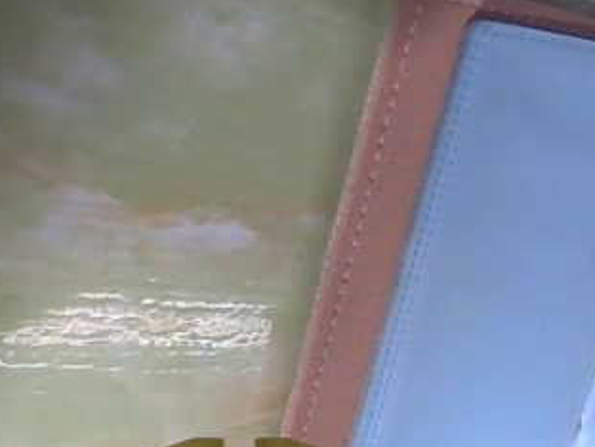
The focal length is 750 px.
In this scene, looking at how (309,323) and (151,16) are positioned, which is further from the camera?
(309,323)

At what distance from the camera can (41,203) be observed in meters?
0.103

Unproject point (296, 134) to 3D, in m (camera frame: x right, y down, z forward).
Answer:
(0.000, -0.014, 0.120)

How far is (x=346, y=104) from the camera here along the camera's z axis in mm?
123

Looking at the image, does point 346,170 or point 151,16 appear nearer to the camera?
point 151,16

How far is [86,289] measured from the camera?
111 millimetres

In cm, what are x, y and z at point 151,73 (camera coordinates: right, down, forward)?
(-2.1, -2.1, 10.5)

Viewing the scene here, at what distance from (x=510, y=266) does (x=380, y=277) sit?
0.087 ft

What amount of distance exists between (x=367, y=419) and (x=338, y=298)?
25 mm

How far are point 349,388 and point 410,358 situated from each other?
1.2cm

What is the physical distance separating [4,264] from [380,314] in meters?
0.064

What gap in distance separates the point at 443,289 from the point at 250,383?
3.8 centimetres

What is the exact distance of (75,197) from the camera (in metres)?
0.105

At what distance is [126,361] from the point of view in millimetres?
119

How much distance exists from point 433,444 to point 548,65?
0.073m

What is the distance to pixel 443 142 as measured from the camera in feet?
0.408

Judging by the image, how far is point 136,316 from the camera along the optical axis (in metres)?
0.117

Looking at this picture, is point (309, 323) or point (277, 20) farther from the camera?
point (309, 323)

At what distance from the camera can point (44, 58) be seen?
96 mm

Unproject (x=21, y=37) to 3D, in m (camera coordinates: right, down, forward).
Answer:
(-0.036, -0.024, 0.094)

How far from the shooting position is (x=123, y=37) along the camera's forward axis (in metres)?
0.101
